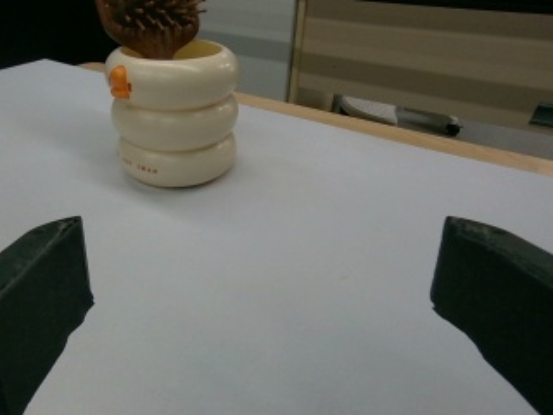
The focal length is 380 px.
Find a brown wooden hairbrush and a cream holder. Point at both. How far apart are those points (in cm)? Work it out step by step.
Brown wooden hairbrush: at (151, 26), depth ≈ 27.7 cm
Cream holder: at (173, 108), depth ≈ 26.7 cm
Gap across the image ≈ 6.6 cm
Depth gap = 27.7 − 26.7 = 1.0 cm
Total distance = √(gap across the image² + depth gap²) = √(6.6² + 1.0²) = 6.7 cm
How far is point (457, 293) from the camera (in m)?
0.083
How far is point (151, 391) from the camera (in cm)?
16.8
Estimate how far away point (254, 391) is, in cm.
17.0
